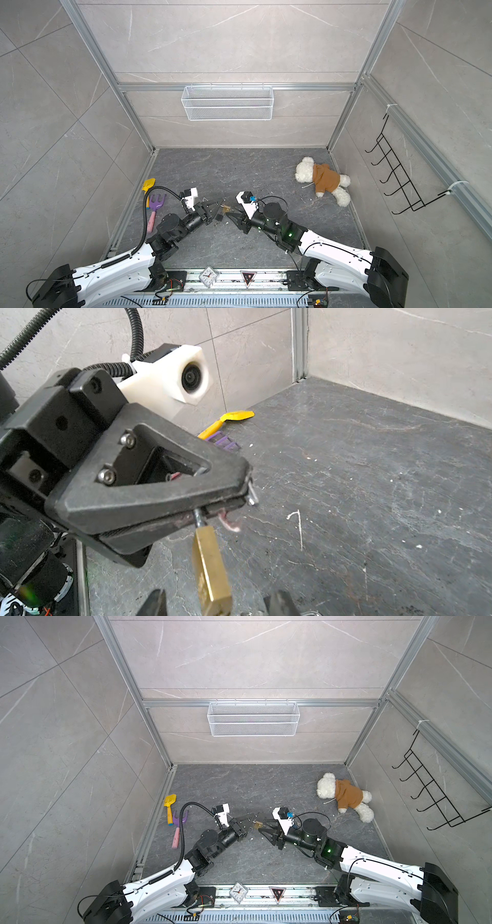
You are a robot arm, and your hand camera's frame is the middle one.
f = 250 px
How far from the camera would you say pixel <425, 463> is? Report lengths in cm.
45.9 cm
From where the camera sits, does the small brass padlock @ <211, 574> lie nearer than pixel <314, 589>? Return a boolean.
True
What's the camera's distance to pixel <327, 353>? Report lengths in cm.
75.8 cm
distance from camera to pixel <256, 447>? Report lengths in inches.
22.3 in
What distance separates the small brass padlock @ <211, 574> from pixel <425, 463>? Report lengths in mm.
486 mm
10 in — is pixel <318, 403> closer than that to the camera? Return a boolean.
False
